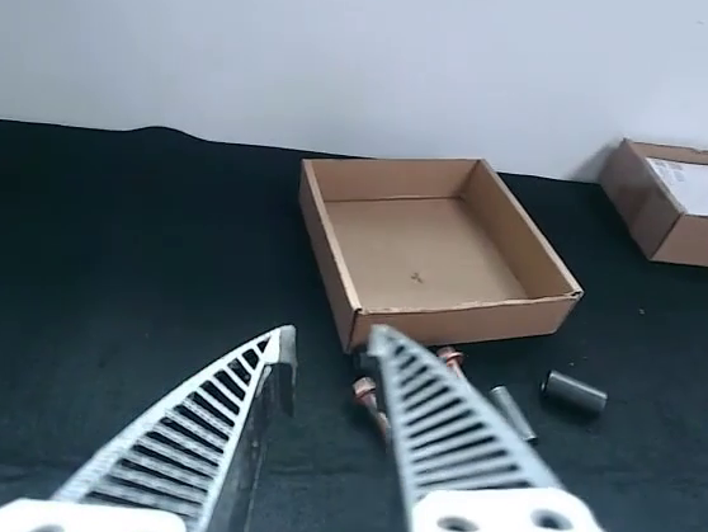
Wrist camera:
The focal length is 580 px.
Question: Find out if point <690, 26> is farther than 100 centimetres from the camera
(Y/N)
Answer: N

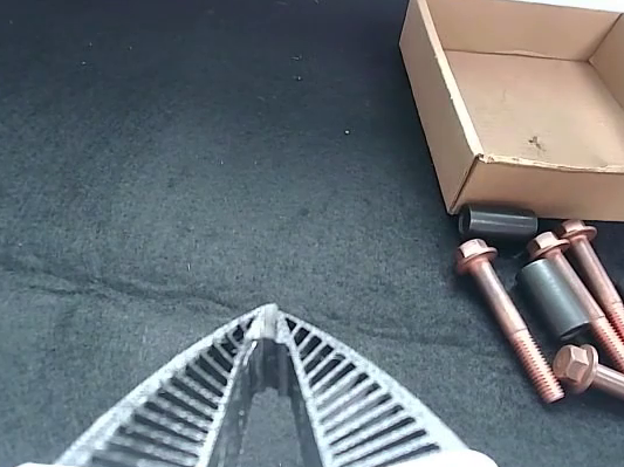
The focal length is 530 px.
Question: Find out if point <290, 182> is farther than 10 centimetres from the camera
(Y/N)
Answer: Y

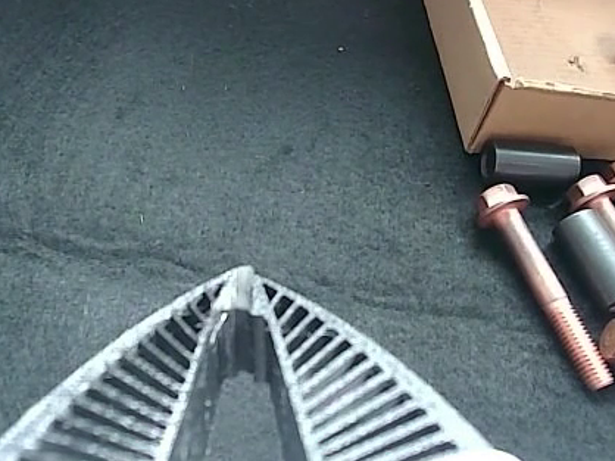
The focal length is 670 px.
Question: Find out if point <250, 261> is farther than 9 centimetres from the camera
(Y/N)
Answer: Y

